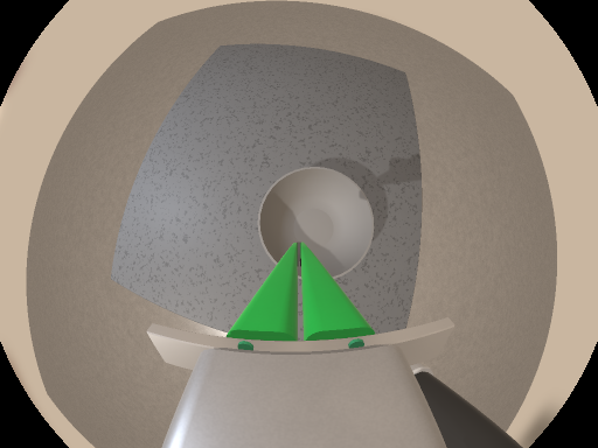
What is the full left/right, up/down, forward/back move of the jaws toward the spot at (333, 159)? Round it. Right by 6 centimetres / up by 8 centimetres / forward by 21 centimetres.
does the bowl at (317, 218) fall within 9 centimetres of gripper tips Nope.
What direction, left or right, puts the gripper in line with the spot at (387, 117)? Right.
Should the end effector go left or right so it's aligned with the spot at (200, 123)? Left.
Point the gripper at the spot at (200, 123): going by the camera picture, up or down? Up.
